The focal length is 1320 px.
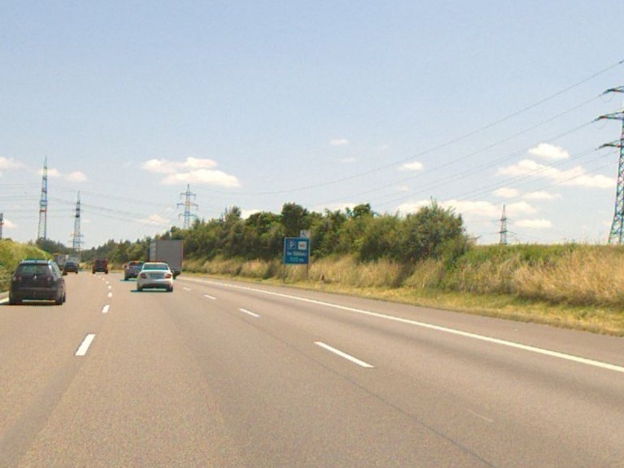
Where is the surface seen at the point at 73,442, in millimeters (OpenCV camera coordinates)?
(-1985, 1651, 10804)

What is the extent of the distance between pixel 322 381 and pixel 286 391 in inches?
62.0

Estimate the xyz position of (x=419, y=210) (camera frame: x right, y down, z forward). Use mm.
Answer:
(5939, -1248, 74640)

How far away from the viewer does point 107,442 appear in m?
10.9

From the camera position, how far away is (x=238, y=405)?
13.9m

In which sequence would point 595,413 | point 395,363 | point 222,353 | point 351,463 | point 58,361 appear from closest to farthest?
point 351,463 → point 595,413 → point 58,361 → point 395,363 → point 222,353

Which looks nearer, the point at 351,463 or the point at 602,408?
the point at 351,463

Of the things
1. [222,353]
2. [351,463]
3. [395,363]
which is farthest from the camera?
[222,353]

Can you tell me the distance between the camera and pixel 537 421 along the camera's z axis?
13.1 metres

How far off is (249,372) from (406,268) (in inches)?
2170

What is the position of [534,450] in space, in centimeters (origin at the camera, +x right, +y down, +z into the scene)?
(181, 169, 1099)

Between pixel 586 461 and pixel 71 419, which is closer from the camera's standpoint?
pixel 586 461

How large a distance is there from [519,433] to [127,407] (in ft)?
13.0

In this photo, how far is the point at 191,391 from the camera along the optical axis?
598 inches

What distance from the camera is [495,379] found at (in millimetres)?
17824

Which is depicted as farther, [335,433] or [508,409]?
[508,409]

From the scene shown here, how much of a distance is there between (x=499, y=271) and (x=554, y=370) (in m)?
35.6

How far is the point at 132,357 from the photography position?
66.2 ft

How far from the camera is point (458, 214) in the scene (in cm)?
7198

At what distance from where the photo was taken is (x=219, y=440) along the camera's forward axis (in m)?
11.1

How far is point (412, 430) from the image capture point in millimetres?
12192

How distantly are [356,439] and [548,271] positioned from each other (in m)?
38.7

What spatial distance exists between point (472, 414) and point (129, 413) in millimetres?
3467
